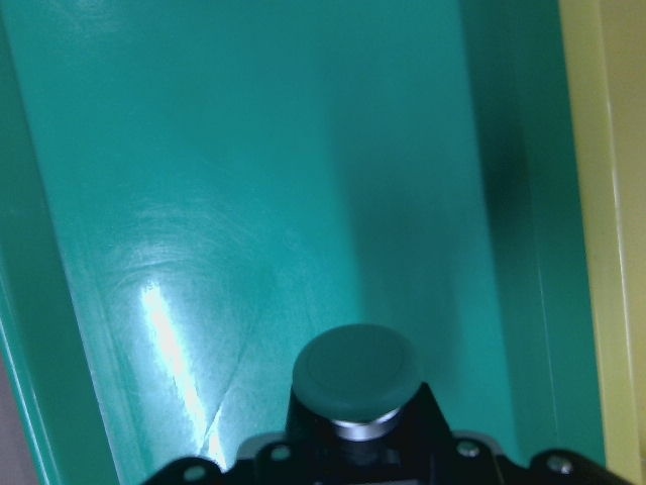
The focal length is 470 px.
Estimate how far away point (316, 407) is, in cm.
13.7
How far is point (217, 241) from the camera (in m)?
0.207
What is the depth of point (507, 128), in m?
0.199
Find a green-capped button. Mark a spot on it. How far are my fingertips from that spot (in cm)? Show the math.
Where the fingertips would meet: at (360, 415), depth ≈ 16.0 cm
Green-capped button: at (357, 373), depth ≈ 14.5 cm
Forward = object depth − fingertip depth = 14.5 − 16.0 = -1.5 cm
Right of the fingertips ≈ -0.2 cm
Down from the fingertips ≈ -1.8 cm
Total distance = √(forward² + right² + down²) = √((-1.5)² + (-0.2)² + (-1.8)²) = 2.4 cm
